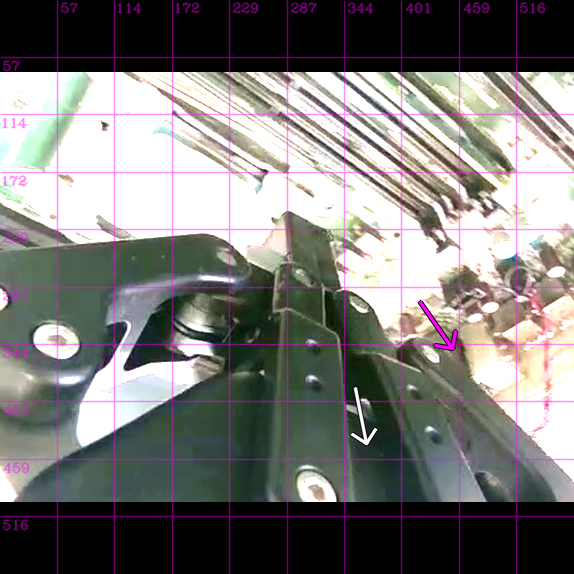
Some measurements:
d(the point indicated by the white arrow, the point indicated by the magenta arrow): 16.1 centimetres.
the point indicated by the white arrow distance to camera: 8.9 centimetres.
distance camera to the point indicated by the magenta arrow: 23.7 centimetres.
